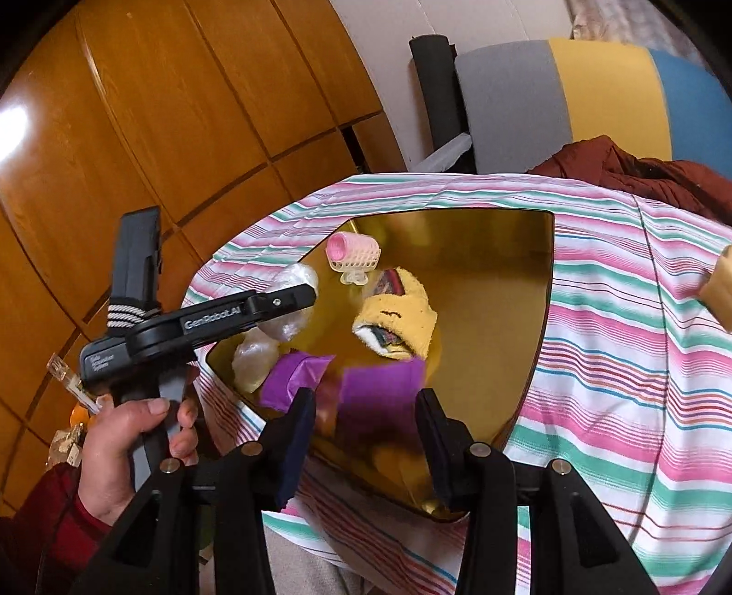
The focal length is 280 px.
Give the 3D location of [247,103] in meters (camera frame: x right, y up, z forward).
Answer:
(-0.382, 0.647, 0.709)

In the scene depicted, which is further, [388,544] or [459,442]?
[388,544]

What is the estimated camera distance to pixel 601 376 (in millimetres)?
137

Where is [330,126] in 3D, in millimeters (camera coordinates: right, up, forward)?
(-142, 692, 993)

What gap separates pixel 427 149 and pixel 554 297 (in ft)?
4.361

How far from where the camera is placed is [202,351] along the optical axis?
375 millimetres

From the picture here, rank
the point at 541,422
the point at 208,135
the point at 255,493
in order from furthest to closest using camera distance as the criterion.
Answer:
the point at 208,135
the point at 541,422
the point at 255,493

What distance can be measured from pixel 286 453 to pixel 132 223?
6.34 inches

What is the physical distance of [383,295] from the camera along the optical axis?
22.1cm

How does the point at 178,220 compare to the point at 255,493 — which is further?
the point at 178,220

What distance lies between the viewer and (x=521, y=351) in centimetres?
18.8

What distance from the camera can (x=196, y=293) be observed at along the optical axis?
58.3 cm

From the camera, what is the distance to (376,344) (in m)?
0.221

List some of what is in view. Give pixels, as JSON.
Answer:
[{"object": "blurred purple snack packet", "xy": [379, 394]}]

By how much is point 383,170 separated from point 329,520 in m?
1.353

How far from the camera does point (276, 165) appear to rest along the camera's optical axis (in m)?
0.856

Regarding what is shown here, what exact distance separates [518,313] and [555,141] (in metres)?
0.837

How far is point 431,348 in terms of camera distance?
227 millimetres
